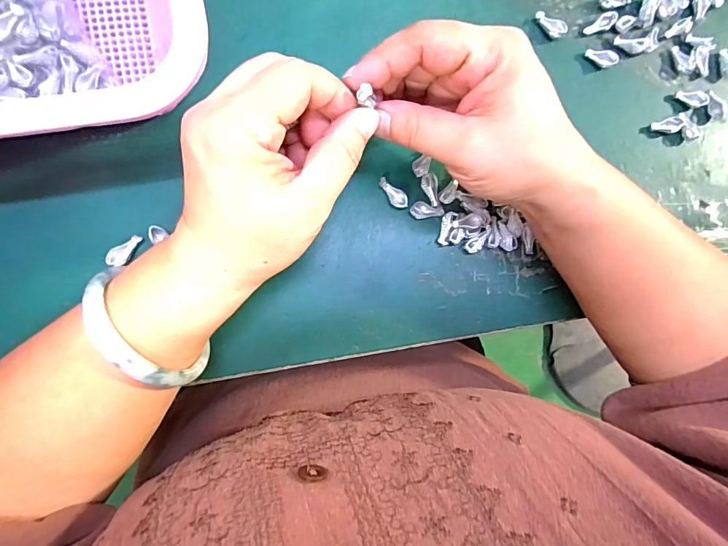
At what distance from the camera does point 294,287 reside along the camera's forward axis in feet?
0.873

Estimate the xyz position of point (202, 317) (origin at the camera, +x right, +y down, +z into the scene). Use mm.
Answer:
(-75, 21, 201)

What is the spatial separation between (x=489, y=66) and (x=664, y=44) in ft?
0.679

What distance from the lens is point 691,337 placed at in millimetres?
234

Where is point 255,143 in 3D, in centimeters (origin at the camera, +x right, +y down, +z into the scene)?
(-4.3, -5.2, 17.1)

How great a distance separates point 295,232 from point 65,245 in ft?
0.509

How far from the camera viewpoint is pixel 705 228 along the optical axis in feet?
1.004

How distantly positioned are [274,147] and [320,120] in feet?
0.115

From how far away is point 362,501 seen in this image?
0.575ft

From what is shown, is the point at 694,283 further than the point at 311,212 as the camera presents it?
Yes

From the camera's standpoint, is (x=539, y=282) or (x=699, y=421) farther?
(x=539, y=282)

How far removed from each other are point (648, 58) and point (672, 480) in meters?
0.273

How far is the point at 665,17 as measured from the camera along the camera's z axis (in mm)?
299

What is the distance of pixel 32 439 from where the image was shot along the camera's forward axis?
0.614ft

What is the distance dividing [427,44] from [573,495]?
7.73 inches

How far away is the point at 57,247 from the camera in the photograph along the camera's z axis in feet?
0.819

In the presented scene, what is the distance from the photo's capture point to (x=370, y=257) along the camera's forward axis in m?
0.273

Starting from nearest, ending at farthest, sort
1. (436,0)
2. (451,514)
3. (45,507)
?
(451,514), (45,507), (436,0)

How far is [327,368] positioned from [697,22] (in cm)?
35.7

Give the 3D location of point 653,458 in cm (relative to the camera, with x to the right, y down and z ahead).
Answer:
(13.2, 8.4, 19.6)

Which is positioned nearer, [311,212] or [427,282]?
[311,212]

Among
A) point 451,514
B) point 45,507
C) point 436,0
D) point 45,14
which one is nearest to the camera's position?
point 451,514

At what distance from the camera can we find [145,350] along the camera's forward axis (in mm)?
194
